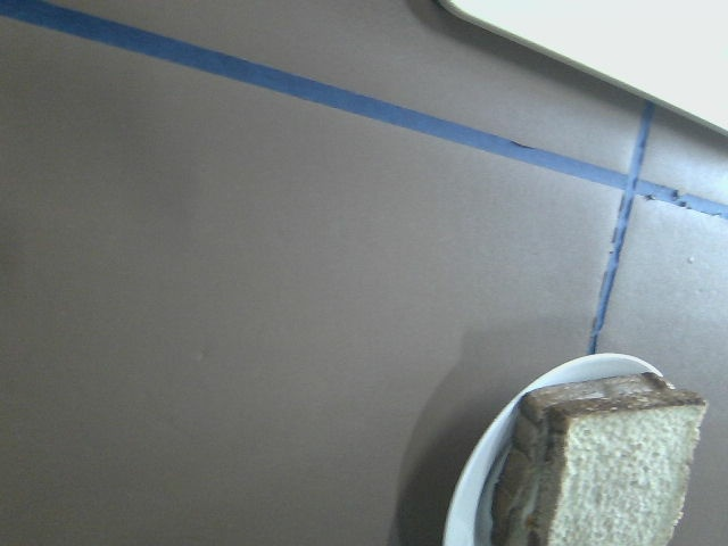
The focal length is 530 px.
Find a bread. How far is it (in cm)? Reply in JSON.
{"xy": [595, 472], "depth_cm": 29.3}
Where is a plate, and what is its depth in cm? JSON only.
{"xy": [469, 514], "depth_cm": 30.7}
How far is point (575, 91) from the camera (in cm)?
32.9
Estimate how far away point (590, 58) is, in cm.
33.0
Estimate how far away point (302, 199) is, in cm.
26.9
